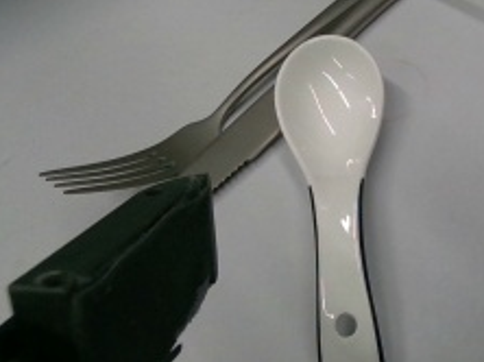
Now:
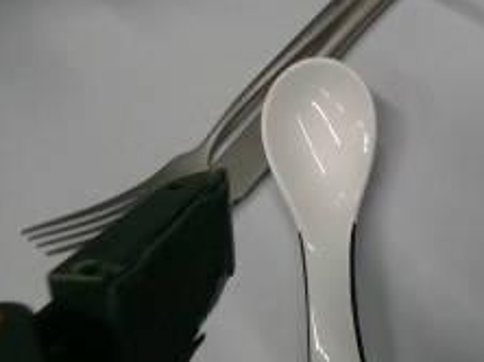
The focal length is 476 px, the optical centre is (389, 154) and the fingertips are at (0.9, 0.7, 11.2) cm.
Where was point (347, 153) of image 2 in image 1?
[357, 117]
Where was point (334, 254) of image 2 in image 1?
[342, 210]
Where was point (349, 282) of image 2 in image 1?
[357, 234]
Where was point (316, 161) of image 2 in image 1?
[327, 124]
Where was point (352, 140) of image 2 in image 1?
[361, 106]
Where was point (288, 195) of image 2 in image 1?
[299, 154]
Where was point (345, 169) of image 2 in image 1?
[355, 131]
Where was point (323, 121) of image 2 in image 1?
[334, 88]
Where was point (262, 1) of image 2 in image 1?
out of view
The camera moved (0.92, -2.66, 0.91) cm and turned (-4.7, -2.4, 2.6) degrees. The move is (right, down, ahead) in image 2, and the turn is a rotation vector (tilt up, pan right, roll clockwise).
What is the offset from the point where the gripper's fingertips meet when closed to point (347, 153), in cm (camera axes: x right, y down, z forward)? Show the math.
Same point in image 1: (357, 117)
Lens distortion: small
With the camera's turn undone = (357, 117) rotated by (4.7, 2.4, -2.6) degrees = (374, 79)
Parallax in y = 79 - 153 = -74 px
Pixels from centre = 79 - 154 = -75 px
Depth = (focal length * move down - pixels from centre * move ahead) / parallax = (476 * (-2.66) - (-75) * 0.91) / (-74) = (-1266.16 - (-68.25)) / (-74) = -1197.91 / (-74) = 16.2 cm
Right of the camera = (x - centre x) * depth / focal length = (347 - 389) * 16.2 / 476 = -1.4 cm
Down from the camera = (y - centre y) * depth / focal length = (153 - 154) * 16.2 / 476 = 0.0 cm
From the fingertips = (right, down, depth) - fingertips = (-1.4, 0.0, 16.2) - (0.9, 0.7, 11.2) = (-2.3, -0.7, 5.0) cm
Is that point where the fingertips would close? no
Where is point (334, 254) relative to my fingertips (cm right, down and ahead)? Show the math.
Same point in image 1: (342, 210)
Lens distortion: small
With the camera's turn undone = (342, 210) rotated by (4.7, 2.4, -2.6) degrees = (364, 172)
Parallax in y = 172 - 254 = -82 px
Pixels from centre = 172 - 154 = 18 px
Depth = (focal length * move down - pixels from centre * move ahead) / parallax = (476 * (-2.66) - 18 * 0.91) / (-82) = (-1266.16 - 16.38) / (-82) = -1282.54 / (-82) = 15.6 cm
Right of the camera = (x - centre x) * depth / focal length = (334 - 389) * 15.6 / 476 = -1.8 cm
Down from the camera = (y - centre y) * depth / focal length = (254 - 154) * 15.6 / 476 = 3.3 cm
From the fingertips = (right, down, depth) - fingertips = (-1.8, 3.3, 15.6) - (0.9, 0.7, 11.2) = (-2.7, 2.6, 4.4) cm
Is that point where the fingertips would close? no
